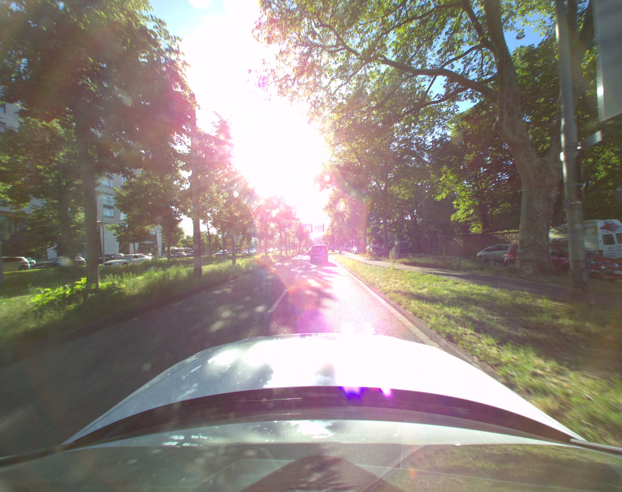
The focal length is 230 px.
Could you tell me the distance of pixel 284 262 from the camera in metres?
23.9

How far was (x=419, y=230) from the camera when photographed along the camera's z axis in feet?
154

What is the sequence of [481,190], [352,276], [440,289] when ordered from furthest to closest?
[481,190]
[352,276]
[440,289]

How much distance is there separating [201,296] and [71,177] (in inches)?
180

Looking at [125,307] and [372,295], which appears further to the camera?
[372,295]

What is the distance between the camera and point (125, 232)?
115 feet

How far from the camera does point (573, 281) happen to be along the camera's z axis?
4963mm

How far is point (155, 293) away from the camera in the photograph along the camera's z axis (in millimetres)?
6691

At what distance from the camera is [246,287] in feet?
29.5

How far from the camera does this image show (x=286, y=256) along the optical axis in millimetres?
33032

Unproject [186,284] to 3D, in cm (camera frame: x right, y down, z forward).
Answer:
(-449, 138, 809)

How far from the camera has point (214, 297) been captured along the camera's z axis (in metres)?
7.27

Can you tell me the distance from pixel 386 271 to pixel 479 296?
18.6 ft

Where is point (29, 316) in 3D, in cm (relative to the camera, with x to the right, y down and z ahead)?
(-500, 123, 407)

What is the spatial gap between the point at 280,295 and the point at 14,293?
9.93m

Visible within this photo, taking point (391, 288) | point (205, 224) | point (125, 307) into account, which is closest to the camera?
point (125, 307)

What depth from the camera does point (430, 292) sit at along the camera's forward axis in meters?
6.53

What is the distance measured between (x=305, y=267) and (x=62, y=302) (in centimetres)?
1347

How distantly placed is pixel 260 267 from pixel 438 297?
13.0 meters

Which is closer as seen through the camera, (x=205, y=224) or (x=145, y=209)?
(x=145, y=209)

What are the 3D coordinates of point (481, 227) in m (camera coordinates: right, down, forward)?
(19.82, -2.02, 27.79)

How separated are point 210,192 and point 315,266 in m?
9.59
